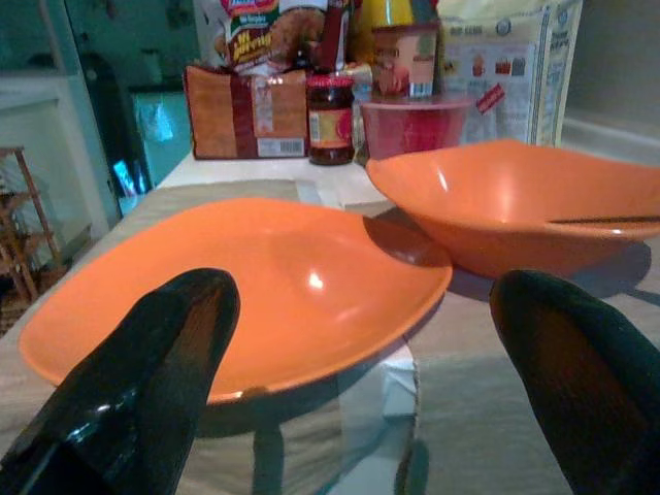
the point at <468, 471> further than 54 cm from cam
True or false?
false
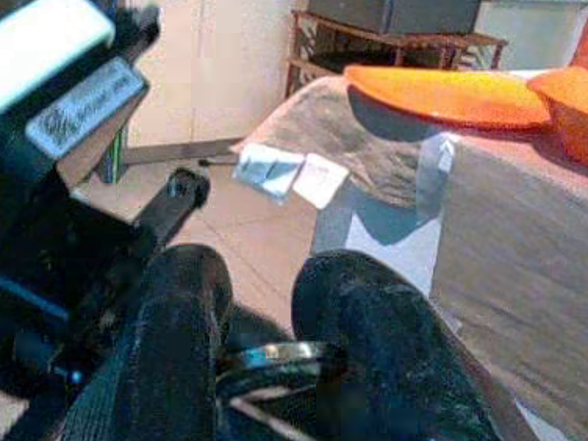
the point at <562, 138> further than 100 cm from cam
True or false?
false
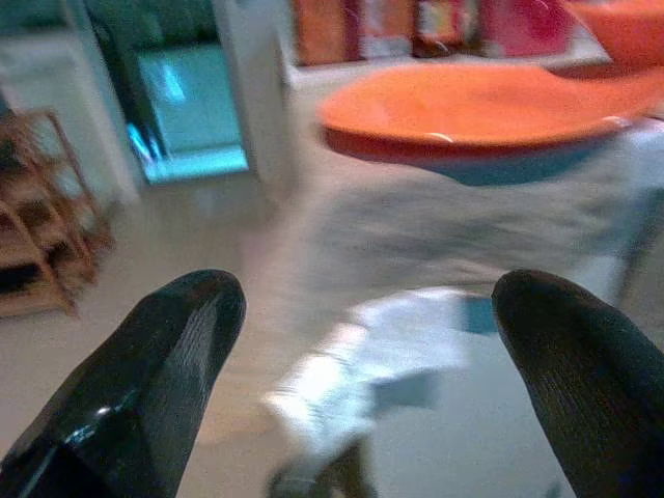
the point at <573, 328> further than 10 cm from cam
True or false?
false
